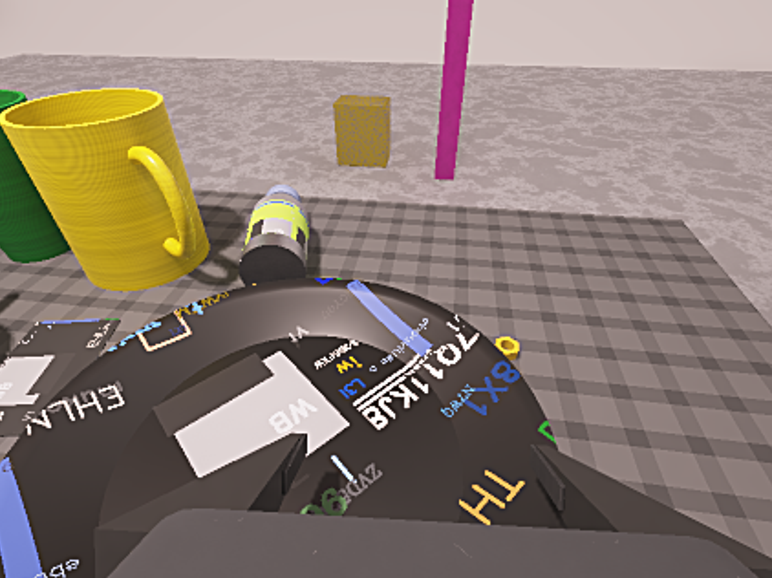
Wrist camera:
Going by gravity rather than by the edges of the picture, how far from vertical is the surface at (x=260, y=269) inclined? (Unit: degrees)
0

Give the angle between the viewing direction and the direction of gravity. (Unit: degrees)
52

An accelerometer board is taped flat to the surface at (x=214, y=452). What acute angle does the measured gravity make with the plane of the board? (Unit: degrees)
90

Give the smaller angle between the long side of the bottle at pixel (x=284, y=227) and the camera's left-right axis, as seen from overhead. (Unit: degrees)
83

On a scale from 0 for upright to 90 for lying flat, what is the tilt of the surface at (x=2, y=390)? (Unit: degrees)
90

